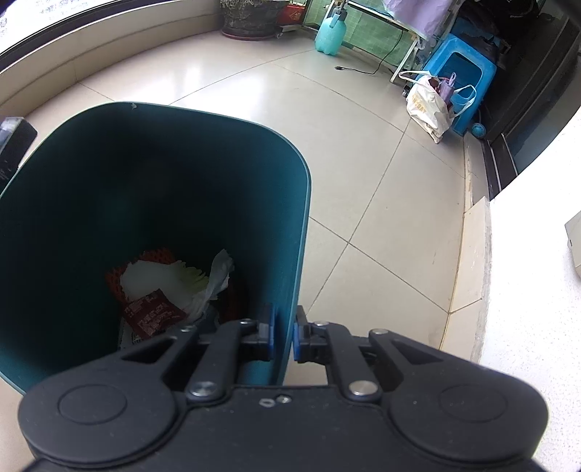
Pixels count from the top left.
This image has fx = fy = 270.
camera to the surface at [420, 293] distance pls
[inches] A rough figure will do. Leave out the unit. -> 20
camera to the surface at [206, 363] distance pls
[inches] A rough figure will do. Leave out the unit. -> 3
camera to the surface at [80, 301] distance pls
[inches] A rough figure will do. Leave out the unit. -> 9
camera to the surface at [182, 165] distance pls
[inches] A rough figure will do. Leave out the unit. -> 9
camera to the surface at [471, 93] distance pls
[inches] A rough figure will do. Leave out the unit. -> 32
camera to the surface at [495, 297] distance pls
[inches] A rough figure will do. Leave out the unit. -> 16
